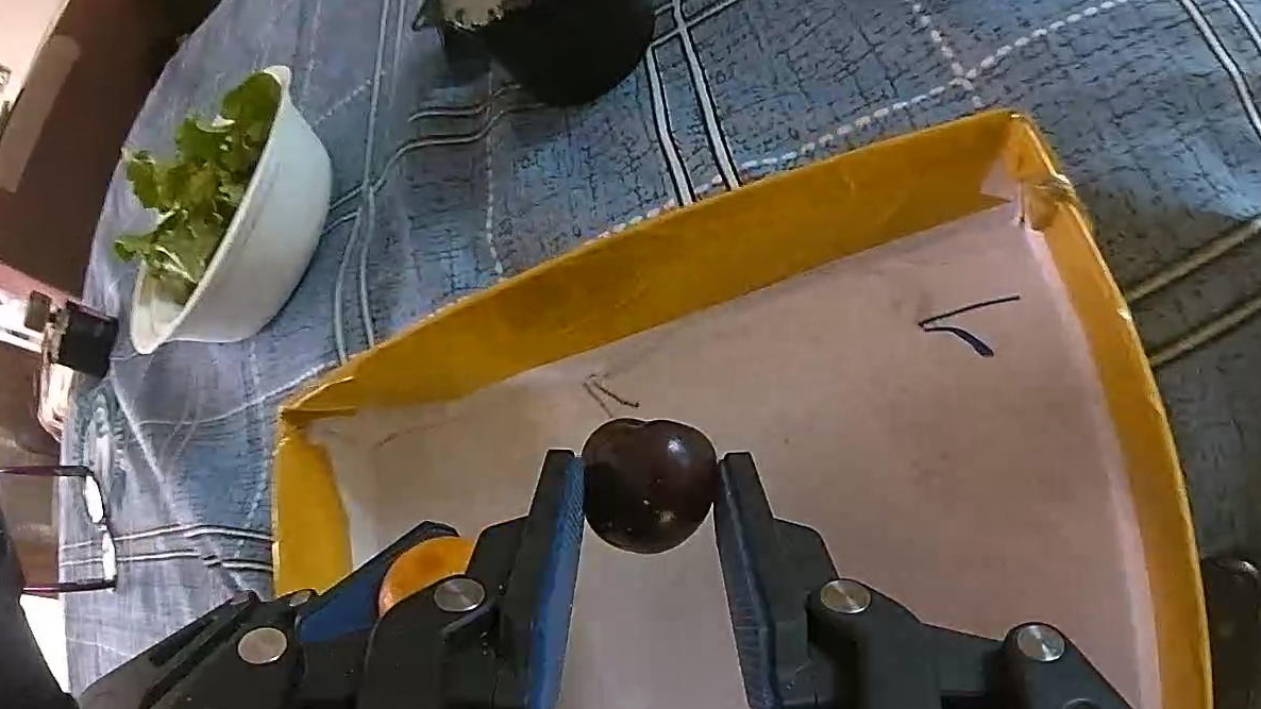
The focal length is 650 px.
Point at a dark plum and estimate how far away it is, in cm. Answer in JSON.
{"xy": [648, 496], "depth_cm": 11.6}
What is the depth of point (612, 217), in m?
0.197
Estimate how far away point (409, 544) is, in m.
0.158
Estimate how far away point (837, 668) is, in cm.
6.9
